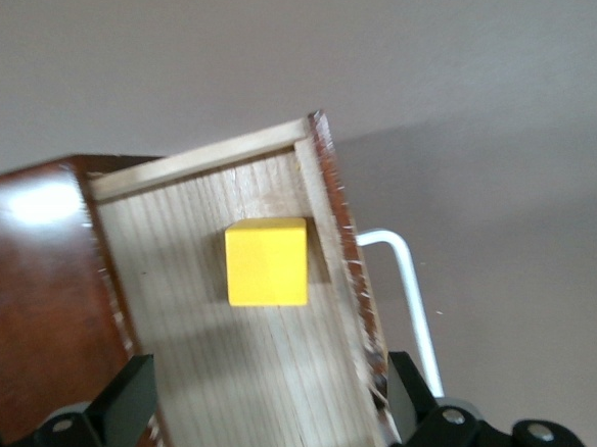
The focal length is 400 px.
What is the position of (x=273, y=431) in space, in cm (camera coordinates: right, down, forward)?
(-1.9, 15.4, 29.4)

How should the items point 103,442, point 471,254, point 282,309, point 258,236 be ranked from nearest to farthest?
point 103,442 < point 258,236 < point 282,309 < point 471,254

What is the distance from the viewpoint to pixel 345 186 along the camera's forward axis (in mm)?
395

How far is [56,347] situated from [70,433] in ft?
0.41

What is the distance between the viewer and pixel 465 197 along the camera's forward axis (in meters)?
0.39

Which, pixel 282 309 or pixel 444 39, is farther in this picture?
pixel 444 39

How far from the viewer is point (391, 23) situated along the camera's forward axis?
0.37 meters

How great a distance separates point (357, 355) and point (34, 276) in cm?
19.4

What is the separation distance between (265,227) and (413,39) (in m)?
0.27

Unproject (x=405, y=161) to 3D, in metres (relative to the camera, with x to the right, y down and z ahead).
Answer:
(0.105, -0.061, 0.387)

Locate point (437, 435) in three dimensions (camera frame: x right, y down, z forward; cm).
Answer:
(3.4, 5.3, 9.8)

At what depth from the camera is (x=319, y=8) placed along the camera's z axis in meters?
0.37

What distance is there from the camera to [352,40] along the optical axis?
1.223 feet

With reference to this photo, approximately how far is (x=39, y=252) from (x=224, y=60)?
261 millimetres

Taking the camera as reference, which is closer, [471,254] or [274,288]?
[274,288]

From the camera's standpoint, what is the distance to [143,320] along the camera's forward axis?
0.29 m

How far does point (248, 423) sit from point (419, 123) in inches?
11.88

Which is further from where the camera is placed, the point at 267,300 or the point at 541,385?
the point at 541,385

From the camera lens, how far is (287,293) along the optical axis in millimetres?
216

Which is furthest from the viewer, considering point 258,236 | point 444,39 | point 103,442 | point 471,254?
point 471,254

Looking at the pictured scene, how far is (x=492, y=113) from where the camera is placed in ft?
1.23

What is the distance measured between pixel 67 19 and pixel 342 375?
1.384 ft

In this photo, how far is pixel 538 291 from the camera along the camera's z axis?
39.7 cm
